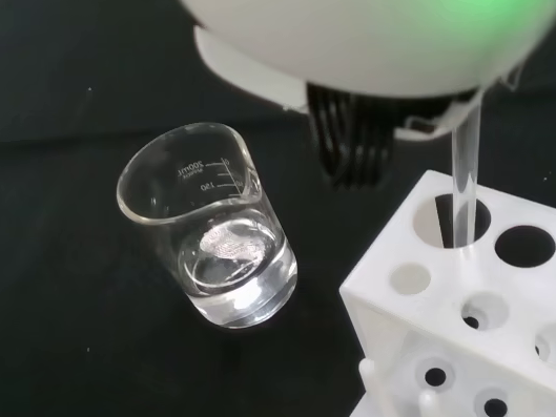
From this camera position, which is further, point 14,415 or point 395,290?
point 14,415

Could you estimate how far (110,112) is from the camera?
0.545 m

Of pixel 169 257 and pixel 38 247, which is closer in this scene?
pixel 169 257

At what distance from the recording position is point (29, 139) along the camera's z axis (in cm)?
55.3

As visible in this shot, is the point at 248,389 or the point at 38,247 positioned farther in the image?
the point at 38,247

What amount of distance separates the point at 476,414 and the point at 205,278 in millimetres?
147

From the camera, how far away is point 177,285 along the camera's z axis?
39.7 cm

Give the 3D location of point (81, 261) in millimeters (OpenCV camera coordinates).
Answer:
(-131, 35, 437)

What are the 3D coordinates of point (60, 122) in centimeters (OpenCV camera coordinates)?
(-18.4, -7.3, 55.7)

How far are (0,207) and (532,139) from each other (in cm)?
38.6

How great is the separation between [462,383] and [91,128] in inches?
14.54

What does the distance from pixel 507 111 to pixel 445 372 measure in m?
0.190

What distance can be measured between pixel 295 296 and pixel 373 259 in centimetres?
11.9

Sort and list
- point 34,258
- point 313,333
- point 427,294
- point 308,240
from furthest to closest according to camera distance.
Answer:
point 34,258, point 308,240, point 313,333, point 427,294

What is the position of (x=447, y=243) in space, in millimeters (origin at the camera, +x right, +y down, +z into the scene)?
(72, 15, 270)

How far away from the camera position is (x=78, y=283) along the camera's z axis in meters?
0.424

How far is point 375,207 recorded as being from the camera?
0.392 meters

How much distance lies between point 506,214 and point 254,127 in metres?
0.259

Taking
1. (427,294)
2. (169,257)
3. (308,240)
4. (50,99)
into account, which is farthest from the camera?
(50,99)

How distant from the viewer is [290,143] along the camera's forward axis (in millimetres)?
454

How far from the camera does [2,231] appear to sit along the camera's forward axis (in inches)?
18.96

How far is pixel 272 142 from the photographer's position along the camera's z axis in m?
0.460

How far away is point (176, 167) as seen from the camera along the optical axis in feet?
1.139
